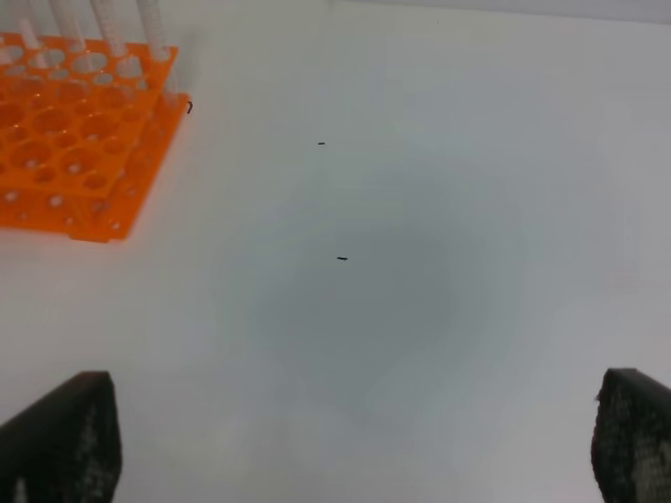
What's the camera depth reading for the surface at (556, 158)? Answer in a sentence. The surface at (556, 158) sits about 53.5 cm away.
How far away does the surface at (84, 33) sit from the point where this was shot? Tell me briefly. 57.3 cm, roughly.
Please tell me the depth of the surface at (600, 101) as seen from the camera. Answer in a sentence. It's 58.0 cm away.
